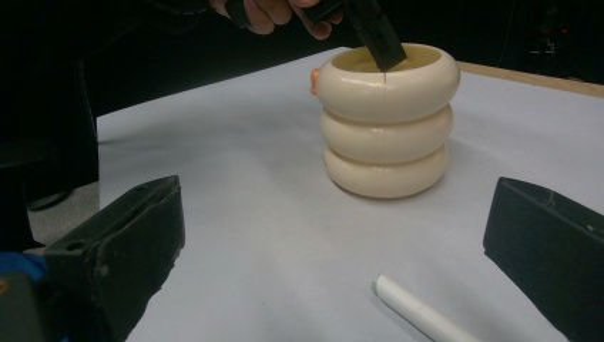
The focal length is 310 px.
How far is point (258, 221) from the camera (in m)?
0.246
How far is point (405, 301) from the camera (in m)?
0.160
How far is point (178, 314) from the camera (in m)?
0.186
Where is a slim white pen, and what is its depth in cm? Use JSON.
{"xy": [416, 311], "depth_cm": 15.5}
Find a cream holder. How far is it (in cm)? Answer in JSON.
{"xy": [386, 116], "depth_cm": 20.0}
